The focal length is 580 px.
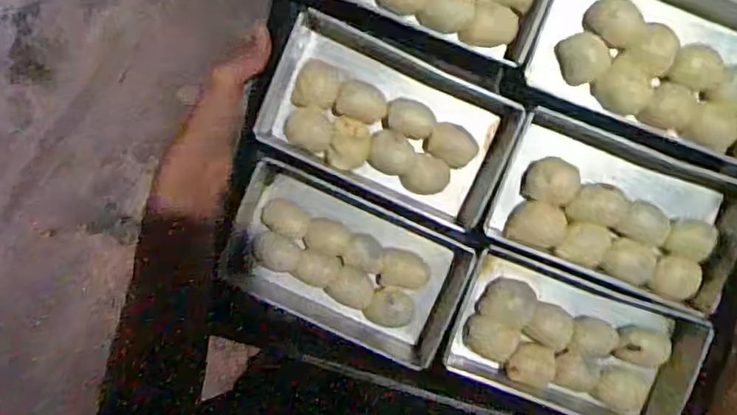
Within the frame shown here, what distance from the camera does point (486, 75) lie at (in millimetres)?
527

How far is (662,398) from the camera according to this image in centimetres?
53.7

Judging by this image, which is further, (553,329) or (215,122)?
(553,329)

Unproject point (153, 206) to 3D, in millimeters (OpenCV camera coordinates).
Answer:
(-167, -1, 449)

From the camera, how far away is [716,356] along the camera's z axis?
19.25 inches

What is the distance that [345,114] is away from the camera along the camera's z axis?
525 millimetres

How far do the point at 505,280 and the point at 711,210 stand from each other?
193 millimetres

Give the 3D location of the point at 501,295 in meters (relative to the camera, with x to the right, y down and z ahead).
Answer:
(0.124, 0.081, 0.537)

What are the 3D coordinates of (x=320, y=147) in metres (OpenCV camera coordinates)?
(-0.044, -0.054, 0.523)

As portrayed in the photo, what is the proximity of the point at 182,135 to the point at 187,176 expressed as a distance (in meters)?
0.035

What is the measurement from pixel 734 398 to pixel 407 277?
0.285 meters

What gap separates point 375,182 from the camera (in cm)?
53.6

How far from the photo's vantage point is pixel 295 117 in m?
0.524

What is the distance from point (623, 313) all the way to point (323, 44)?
0.383 metres

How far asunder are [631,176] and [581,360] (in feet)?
0.576

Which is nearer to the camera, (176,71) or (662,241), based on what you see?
(176,71)

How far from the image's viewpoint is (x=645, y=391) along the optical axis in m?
0.549

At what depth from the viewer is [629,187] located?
532 millimetres

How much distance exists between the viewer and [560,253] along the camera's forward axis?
52.8cm

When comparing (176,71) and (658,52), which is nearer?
(176,71)

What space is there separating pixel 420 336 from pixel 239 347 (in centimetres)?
16.8
